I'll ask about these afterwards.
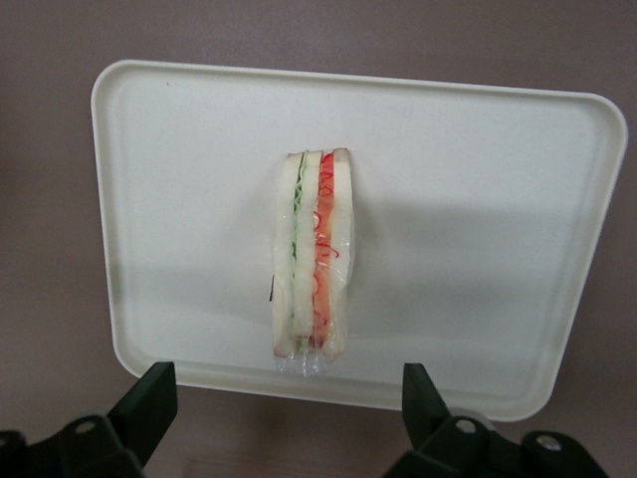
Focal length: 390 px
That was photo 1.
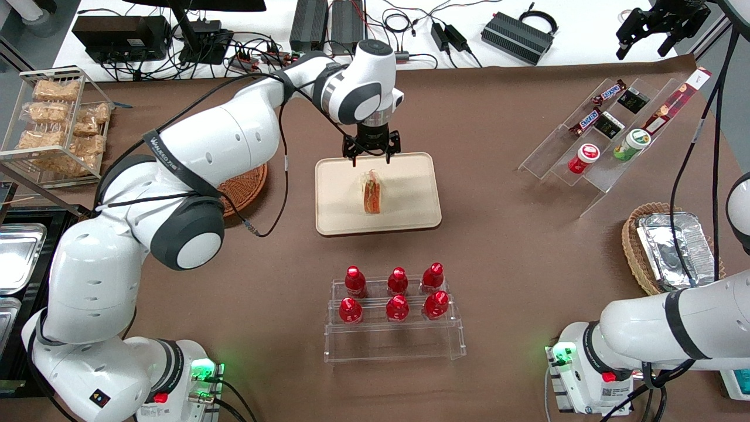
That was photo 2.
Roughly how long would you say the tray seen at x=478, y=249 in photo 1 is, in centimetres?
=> 37.8
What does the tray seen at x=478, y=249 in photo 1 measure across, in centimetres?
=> 26.7
